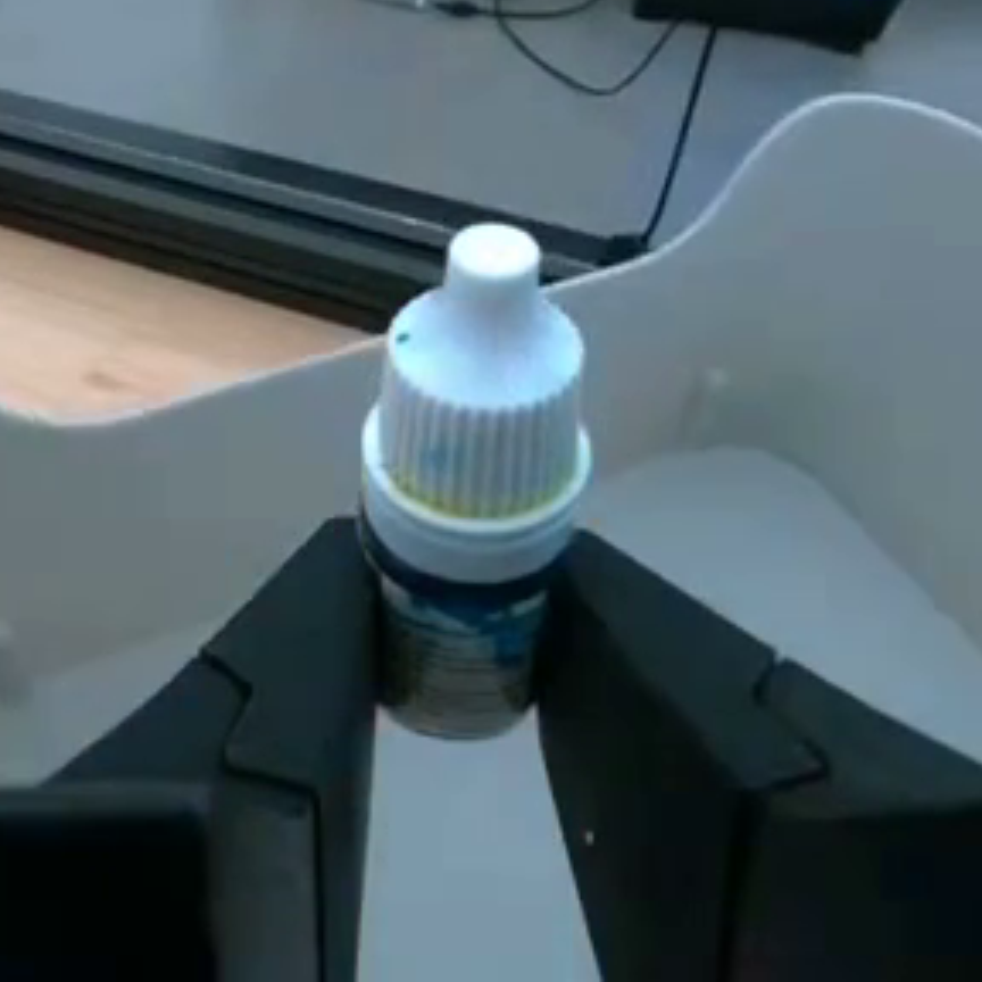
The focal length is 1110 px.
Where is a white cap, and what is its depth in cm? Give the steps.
Pixel: (475, 424)
Endpoints: (475, 226), (475, 581)
Apparent size = 581 - 226 = 355 px
Actual size ≈ 2.7 cm
Distance = focal length · actual size / apparent size = 1110 · 2.7 / 355 = 8.4 cm
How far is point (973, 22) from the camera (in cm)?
223.8
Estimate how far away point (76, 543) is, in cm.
17.1
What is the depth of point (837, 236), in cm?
18.9
